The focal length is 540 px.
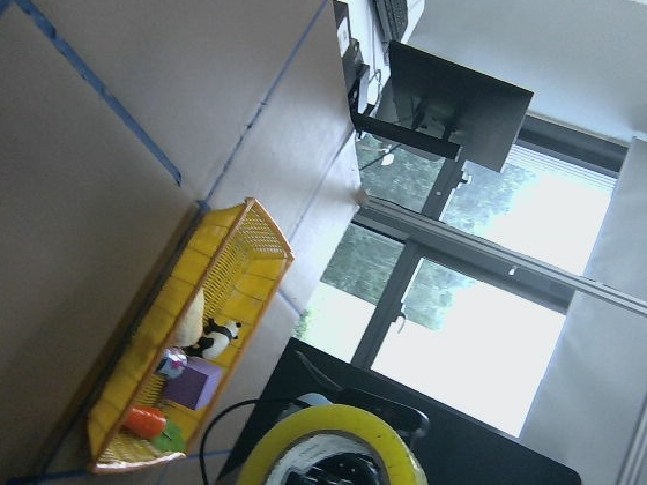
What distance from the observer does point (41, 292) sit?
52.8 centimetres

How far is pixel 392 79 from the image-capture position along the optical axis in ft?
4.215

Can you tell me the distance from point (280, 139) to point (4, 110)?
1.717ft

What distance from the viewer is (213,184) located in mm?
757

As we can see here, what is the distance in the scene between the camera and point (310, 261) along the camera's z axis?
1.370 metres

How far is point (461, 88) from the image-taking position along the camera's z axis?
118.7cm

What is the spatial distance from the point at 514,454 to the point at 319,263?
1347mm

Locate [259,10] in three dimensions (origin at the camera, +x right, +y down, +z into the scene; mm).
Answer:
(-81, -295, 696)

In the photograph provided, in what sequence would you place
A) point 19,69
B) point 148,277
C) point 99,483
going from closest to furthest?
point 19,69 < point 148,277 < point 99,483

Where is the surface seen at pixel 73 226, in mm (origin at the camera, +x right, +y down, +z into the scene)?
(-246, -15, 536)

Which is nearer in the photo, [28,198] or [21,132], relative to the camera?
[21,132]

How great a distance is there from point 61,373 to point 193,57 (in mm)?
385

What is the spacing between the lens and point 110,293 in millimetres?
635

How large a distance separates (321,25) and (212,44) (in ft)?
1.019

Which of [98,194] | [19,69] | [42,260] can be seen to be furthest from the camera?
[98,194]

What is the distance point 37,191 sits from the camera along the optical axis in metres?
0.476

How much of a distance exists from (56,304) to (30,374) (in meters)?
0.080

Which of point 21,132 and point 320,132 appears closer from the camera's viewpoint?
point 21,132

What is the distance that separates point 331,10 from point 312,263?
0.667 m

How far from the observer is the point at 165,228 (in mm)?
691

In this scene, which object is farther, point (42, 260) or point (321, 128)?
point (321, 128)

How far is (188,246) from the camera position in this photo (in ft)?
2.460

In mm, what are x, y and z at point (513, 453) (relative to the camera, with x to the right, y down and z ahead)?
(784, 870, 2174)
